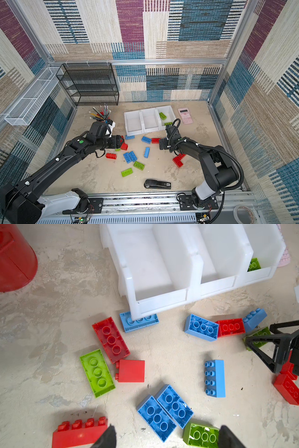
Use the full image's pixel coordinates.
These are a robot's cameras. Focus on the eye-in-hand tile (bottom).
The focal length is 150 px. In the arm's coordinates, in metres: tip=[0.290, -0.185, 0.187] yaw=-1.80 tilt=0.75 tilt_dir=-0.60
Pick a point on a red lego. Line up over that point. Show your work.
Red lego: at (79, 435)
Going straight down, the gripper lands at: (132, 401)
Offset right in the picture: about -0.069 m
Offset up in the picture: about -0.033 m
Picture right, in the arm's axes = (cos(yaw), sin(yaw)) = (cos(-1.80), sin(-1.80)) = (-0.227, -0.974)
Picture up, in the arm's axes = (-sin(yaw), cos(yaw)) = (0.974, -0.227)
Move = offset right * picture right + offset up * picture up = -0.069 * (-0.227, -0.974) + (-0.033) * (0.974, -0.227) = (-0.016, 0.075) m
New position = tip + move = (0.290, -0.185) + (-0.016, 0.075) = (0.274, -0.110) m
Distance to move = sqrt((-0.016)^2 + 0.075^2) = 0.077 m
Already lined up (within 0.02 m)? 0.077 >= 0.02, so no
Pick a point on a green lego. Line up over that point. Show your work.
Green lego: at (203, 436)
Going straight down, the gripper lands at: (132, 401)
Offset right in the picture: about 0.125 m
Offset up in the picture: about -0.059 m
Picture right, in the arm's axes = (cos(yaw), sin(yaw)) = (cos(-1.80), sin(-1.80)) = (-0.227, -0.974)
Picture up, in the arm's axes = (-sin(yaw), cos(yaw)) = (0.974, -0.227)
Move = offset right * picture right + offset up * picture up = 0.125 * (-0.227, -0.974) + (-0.059) * (0.974, -0.227) = (-0.086, -0.108) m
New position = tip + move = (0.290, -0.185) + (-0.086, -0.108) = (0.204, -0.293) m
Distance to move = sqrt((-0.086)^2 + (-0.108)^2) = 0.138 m
Already lined up (within 0.02 m)? 0.138 >= 0.02, so no
